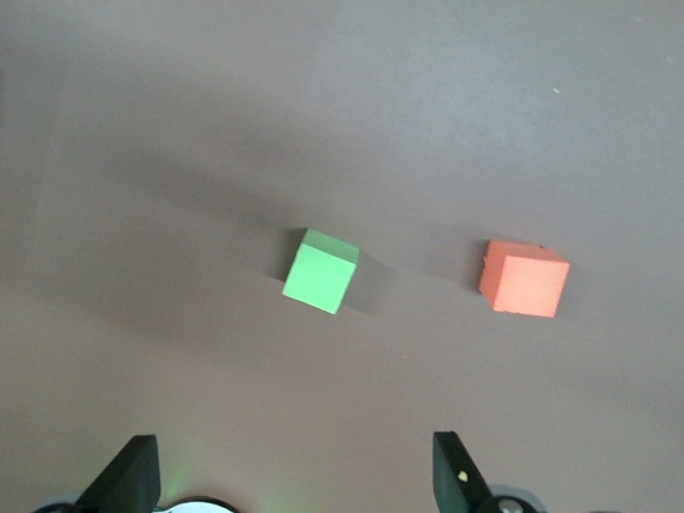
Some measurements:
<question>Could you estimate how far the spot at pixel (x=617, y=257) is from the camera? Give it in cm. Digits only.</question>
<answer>50.9</answer>
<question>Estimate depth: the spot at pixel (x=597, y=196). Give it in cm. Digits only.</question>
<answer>49.0</answer>
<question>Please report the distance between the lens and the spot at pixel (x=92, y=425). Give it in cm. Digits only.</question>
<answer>61.2</answer>
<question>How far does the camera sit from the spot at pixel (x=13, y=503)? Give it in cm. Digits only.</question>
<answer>66.4</answer>
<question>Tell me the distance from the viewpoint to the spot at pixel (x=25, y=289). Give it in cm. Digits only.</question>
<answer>55.3</answer>
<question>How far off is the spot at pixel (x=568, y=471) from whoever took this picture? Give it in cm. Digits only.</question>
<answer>59.8</answer>
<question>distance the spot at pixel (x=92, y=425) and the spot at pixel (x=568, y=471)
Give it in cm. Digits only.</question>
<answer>63.4</answer>
